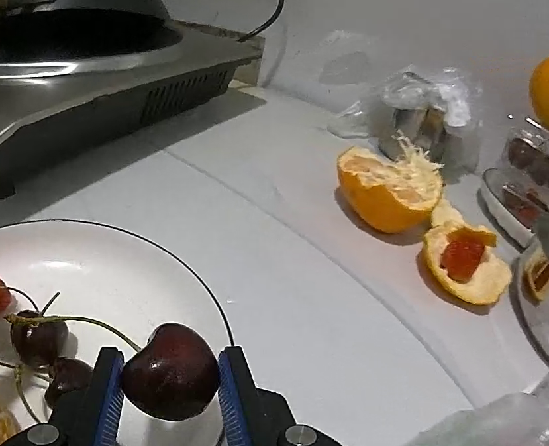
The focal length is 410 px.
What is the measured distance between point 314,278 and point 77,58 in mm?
264

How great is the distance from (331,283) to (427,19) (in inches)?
15.96

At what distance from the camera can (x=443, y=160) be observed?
48.3 cm

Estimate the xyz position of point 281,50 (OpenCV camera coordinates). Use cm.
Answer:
(2.2, -25.6, 57.7)

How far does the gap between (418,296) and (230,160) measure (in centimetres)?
21.5

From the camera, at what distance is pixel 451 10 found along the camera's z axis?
1.496 ft

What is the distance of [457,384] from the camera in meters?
0.24

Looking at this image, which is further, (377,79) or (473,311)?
(377,79)

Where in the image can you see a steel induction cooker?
(57, 96)

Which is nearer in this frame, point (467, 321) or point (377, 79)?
point (467, 321)

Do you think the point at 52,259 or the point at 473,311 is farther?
the point at 473,311

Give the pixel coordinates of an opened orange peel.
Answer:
[388, 189]

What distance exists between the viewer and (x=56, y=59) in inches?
11.49

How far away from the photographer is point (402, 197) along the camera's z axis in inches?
12.91

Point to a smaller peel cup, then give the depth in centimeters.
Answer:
(467,262), 30.2 centimeters

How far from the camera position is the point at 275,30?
22.20 inches

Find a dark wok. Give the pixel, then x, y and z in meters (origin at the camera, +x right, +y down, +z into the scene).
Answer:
[77,0], at (-0.203, -0.258, 0.371)

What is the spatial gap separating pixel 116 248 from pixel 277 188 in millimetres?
183

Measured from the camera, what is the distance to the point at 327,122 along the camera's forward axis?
54.0cm

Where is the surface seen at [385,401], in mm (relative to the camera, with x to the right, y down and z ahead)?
(69, 99, 214)

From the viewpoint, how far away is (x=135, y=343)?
193 millimetres
